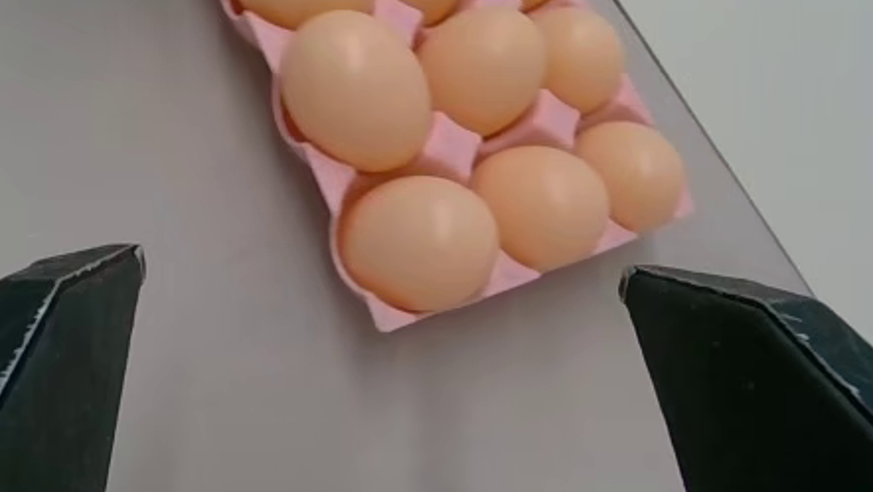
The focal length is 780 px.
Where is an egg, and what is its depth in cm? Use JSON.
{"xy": [419, 232], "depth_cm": 21.3}
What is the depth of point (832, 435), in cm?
6.5
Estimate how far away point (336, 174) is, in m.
0.223
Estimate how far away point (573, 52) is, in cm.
26.3
